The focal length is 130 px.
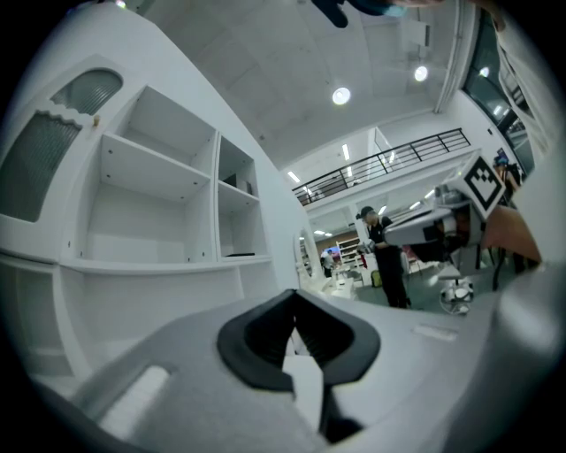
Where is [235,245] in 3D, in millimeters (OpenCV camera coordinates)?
(-311, 130, 753)

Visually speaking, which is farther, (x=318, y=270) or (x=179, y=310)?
(x=318, y=270)

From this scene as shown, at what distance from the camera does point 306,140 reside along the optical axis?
4.075m

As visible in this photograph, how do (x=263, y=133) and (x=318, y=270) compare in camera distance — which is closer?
(x=318, y=270)

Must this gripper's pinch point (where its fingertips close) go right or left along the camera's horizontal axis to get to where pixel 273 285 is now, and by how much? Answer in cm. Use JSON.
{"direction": "left", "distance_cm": 7.8}

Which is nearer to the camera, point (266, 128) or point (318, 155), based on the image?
point (266, 128)

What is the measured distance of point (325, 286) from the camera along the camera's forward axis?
160.4cm

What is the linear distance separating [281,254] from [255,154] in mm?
1189

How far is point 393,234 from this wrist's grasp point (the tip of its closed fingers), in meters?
0.148

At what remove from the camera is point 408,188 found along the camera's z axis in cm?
357.5

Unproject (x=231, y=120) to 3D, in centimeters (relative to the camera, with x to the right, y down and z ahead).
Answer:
(-62.0, -112.3, 117.7)

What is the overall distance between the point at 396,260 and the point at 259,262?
2366mm

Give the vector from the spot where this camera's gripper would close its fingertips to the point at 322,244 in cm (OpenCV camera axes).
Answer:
(154.1, 90.1, 578.0)

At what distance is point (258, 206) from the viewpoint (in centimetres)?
71.6

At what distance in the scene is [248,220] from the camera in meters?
0.737

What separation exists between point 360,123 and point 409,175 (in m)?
2.356

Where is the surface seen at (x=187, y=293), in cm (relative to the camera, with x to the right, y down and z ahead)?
(-43.2, 29.8, 45.1)

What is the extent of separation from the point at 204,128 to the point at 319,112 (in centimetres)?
429.0

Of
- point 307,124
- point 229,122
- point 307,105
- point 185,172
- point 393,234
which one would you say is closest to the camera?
point 393,234

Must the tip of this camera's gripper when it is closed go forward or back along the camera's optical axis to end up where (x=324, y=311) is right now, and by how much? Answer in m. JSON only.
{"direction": "back", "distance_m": 0.041}

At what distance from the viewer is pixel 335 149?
15.115 ft

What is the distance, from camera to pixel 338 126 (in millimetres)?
3739

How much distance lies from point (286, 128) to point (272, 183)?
355.8 centimetres

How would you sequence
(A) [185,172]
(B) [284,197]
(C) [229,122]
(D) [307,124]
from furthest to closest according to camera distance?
1. (D) [307,124]
2. (B) [284,197]
3. (C) [229,122]
4. (A) [185,172]

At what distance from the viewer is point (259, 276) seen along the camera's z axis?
0.659 m

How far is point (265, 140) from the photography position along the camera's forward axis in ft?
13.872

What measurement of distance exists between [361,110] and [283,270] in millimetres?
4993
